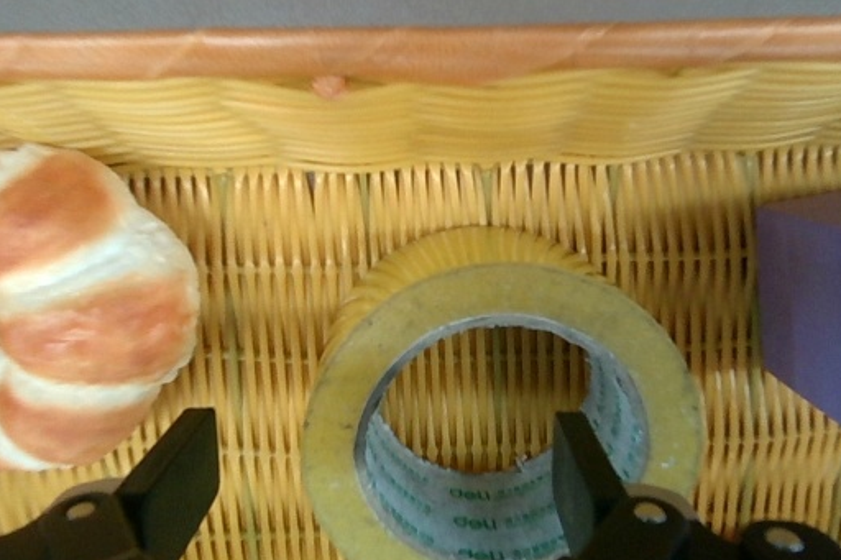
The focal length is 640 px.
**If you were moving the croissant instead, would you move it left or right, as the camera sees it, to put it dead centre? Format: JSON**
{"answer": "right"}

**Which way would a fan aimed from the tape at the croissant push the air, left or right as seen by the camera? Format: JSON**
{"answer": "left"}

